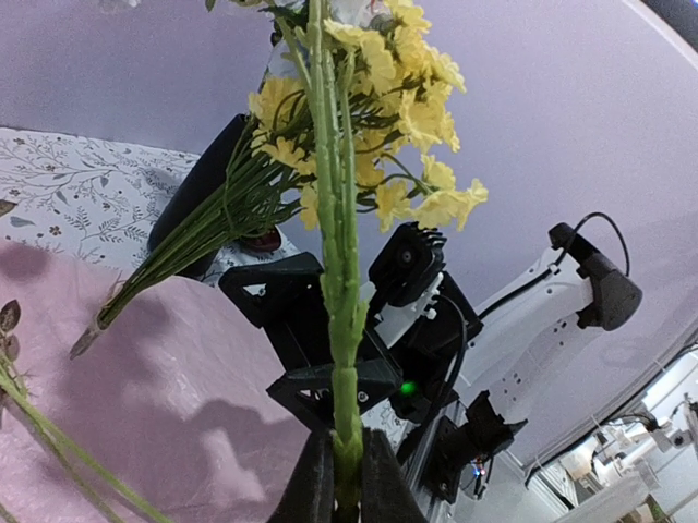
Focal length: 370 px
what depth is pixel x=440, y=451 at
No need to be exact. Looking through the camera, pixel x=440, y=451 is about 52 centimetres away.
How far away from the viewer does pixel x=527, y=379 sit? No need to be exact. Pixel x=527, y=379 lies at roughly 43 centimetres from the camera.
Report the depth value at pixel x=132, y=15. No need to be exact. The distance between the lens and pixel x=132, y=15 is 41 centimetres.
